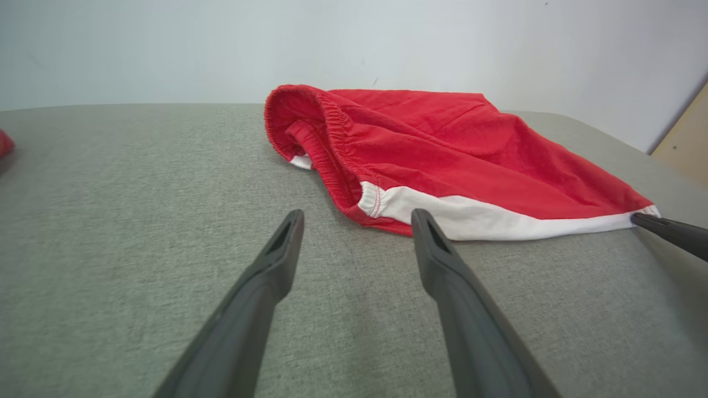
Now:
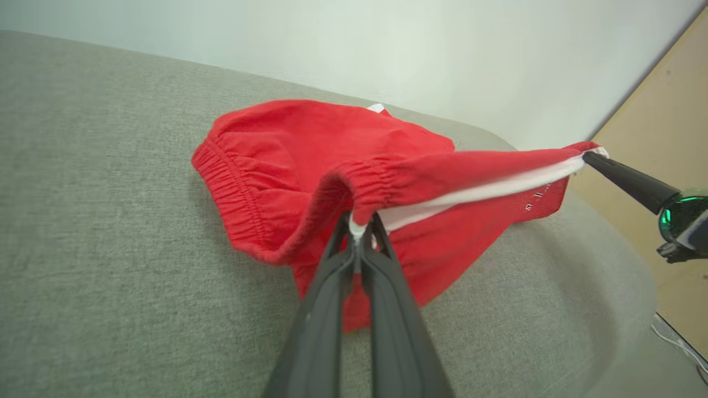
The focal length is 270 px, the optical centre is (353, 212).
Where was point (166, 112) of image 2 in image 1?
[242, 160]
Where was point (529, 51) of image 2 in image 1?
[604, 13]
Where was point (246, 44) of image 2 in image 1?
[300, 74]
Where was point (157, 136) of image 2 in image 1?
[239, 186]
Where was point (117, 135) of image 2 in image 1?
[204, 191]
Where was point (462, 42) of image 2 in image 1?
[522, 20]
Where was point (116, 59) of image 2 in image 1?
[193, 115]
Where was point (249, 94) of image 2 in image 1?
hidden
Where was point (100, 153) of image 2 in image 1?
[192, 212]
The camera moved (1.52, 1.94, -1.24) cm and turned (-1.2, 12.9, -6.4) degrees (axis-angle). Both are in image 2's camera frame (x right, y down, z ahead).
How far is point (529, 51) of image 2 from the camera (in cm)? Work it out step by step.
Match in image 1: (604, 13)
Lens distortion: too large to triangulate
Depth by eye ≈ 71.4 cm
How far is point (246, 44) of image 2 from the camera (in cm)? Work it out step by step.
Match in image 1: (300, 74)
Lens distortion: small
Without the rotation = (300, 74) rotated by (1.2, -12.9, 6.4) degrees = (250, 48)
Shift in x = 250 − 246 = 4 px, too small to triangulate
Depth by eye ≈ 48.2 cm
